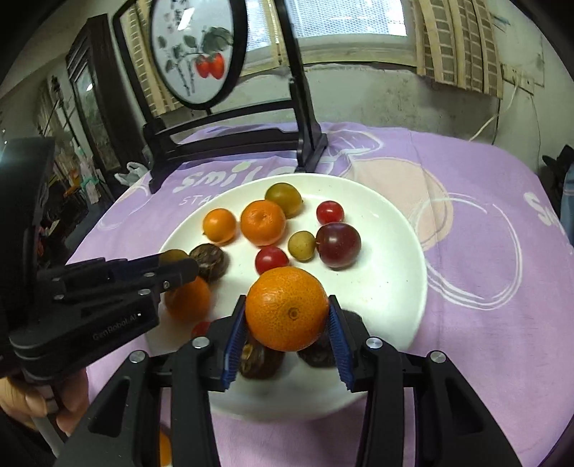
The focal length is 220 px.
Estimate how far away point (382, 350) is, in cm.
6.9
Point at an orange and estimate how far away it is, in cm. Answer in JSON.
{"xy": [287, 308], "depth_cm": 9.4}
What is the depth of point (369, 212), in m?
0.209
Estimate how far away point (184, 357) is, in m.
0.064
